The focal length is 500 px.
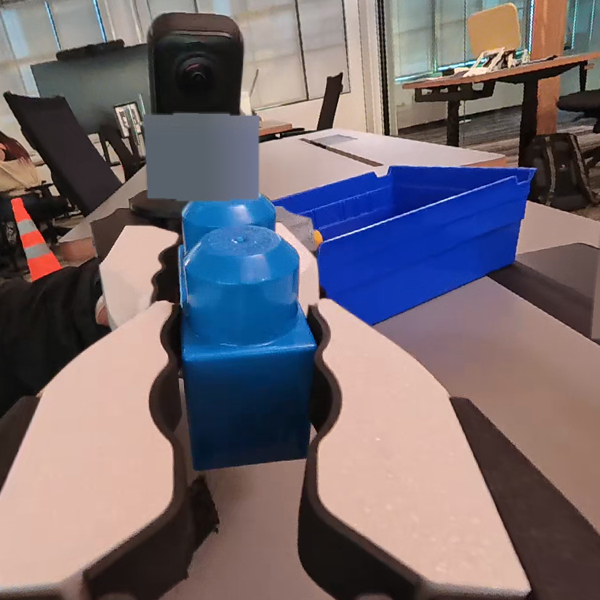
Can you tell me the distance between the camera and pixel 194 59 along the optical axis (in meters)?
0.23

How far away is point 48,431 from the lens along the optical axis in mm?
79

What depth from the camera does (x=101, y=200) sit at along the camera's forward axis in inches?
46.40

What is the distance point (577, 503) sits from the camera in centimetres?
26.8

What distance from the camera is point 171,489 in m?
0.07

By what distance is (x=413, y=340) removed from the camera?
0.46 meters

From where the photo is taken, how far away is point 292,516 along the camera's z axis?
0.28m

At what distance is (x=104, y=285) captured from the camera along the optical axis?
17.9cm
